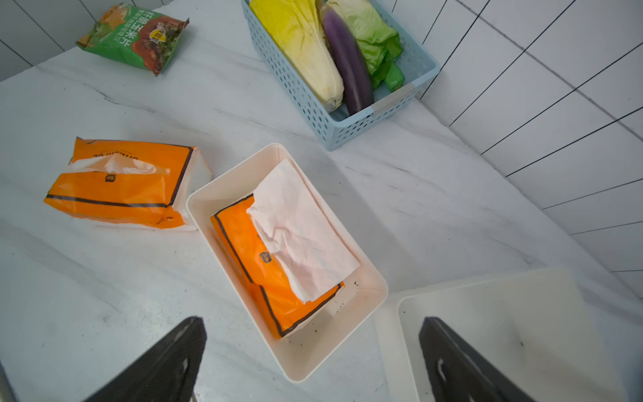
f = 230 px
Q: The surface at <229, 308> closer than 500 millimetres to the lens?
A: yes
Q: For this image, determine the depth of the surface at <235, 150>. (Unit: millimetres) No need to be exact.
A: I'd estimate 384 millimetres.
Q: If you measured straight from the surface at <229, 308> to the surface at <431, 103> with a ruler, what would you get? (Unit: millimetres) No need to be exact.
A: About 505 millimetres apart.
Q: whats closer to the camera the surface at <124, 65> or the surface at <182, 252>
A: The surface at <182, 252> is closest.
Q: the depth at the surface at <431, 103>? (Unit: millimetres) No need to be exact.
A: The camera is 461 millimetres from the surface at <431, 103>.
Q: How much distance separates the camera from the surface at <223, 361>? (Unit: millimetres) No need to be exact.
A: That's 285 millimetres.
